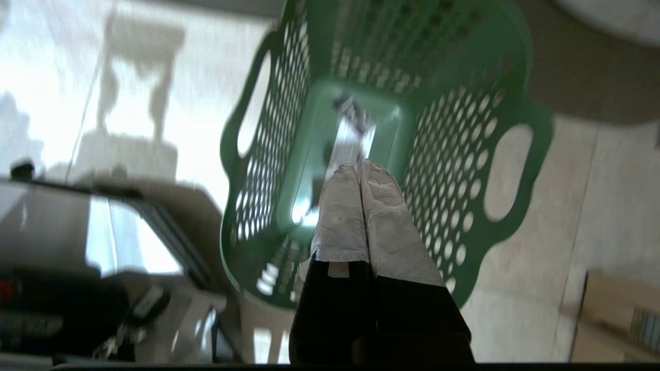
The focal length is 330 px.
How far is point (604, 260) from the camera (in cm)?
69.3
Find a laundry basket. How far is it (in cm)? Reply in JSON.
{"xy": [427, 58], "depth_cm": 49.6}
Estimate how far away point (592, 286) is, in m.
0.670
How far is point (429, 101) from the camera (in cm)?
58.0
